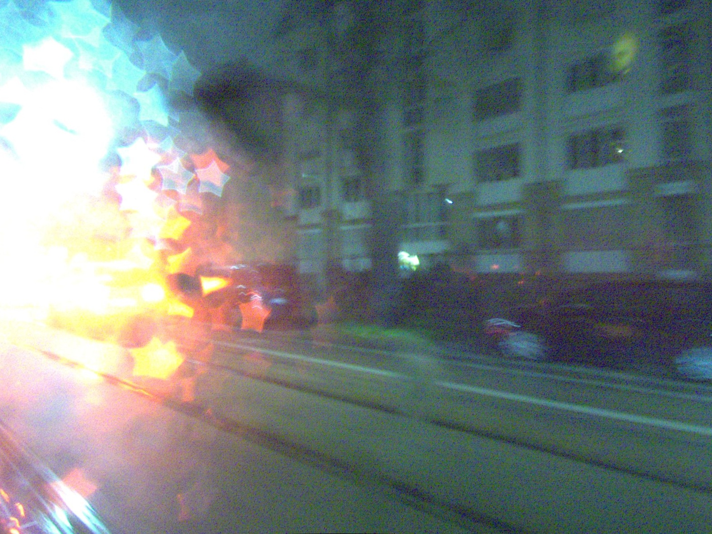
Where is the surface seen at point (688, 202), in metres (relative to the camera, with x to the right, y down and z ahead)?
(11.59, -2.20, 15.85)

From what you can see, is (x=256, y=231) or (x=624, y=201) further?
(x=256, y=231)

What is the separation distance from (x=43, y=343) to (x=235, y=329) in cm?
465

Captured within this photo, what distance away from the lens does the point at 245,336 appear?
36.6 ft

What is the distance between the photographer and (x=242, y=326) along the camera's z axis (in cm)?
1339

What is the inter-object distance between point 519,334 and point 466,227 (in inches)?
507

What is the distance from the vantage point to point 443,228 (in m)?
24.5

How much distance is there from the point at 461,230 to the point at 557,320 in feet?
43.6

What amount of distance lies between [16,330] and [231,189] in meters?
23.6

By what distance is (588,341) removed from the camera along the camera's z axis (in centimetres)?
729

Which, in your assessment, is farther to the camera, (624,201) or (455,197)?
(455,197)

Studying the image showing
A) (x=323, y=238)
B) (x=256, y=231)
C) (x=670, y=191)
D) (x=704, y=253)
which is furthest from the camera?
(x=256, y=231)

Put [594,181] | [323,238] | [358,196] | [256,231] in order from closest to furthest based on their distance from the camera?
[594,181] < [323,238] < [358,196] < [256,231]

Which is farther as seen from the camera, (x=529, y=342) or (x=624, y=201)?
(x=624, y=201)

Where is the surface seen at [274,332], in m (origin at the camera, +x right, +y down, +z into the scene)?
(-2.24, 1.75, 12.18)

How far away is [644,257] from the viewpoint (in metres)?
16.0

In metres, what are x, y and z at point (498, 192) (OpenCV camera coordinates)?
(6.22, -3.15, 19.60)

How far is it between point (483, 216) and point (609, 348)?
13.4 metres

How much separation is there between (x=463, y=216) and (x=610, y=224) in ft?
19.3

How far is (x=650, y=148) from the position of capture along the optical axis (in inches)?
623

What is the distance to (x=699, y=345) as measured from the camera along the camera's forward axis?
6.43 meters

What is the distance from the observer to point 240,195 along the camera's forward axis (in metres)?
34.9

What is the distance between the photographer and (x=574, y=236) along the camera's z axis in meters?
17.5
